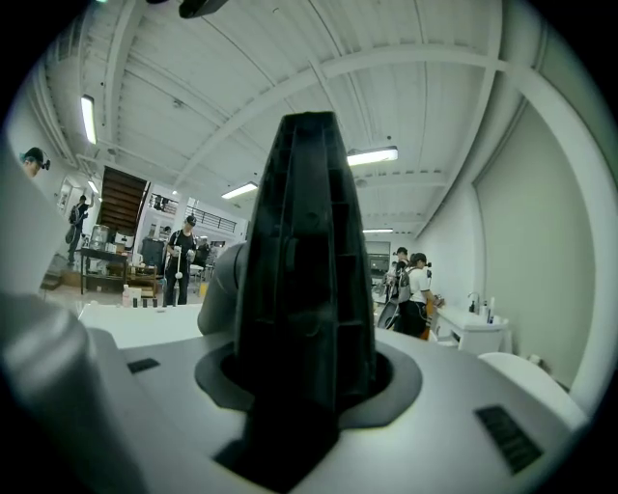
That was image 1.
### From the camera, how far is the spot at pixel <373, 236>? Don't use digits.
four hundred seventy-seven centimetres

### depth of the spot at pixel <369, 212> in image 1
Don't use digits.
four hundred six centimetres

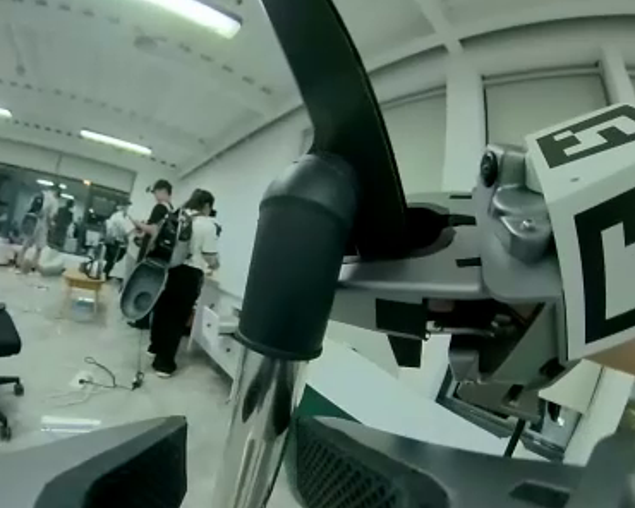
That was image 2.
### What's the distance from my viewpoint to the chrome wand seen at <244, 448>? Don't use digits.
eight centimetres

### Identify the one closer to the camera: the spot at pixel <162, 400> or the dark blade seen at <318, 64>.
the dark blade seen at <318, 64>

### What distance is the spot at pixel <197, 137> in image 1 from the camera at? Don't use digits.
one hundred sixty-one centimetres

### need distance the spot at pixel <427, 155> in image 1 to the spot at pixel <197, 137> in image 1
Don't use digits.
three hundred fifty-two centimetres

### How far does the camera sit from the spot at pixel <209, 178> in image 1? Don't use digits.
two hundred seventy-nine centimetres

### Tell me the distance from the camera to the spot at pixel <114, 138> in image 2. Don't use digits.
three hundred twenty-two centimetres

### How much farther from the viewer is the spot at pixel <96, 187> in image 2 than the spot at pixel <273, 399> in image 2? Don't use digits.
three hundred sixty-two centimetres

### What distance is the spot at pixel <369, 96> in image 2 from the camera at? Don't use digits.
nine centimetres

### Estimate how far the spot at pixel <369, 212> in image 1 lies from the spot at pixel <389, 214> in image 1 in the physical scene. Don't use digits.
sixty-two centimetres

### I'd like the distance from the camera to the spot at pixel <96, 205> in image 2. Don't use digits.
three hundred seventy-one centimetres

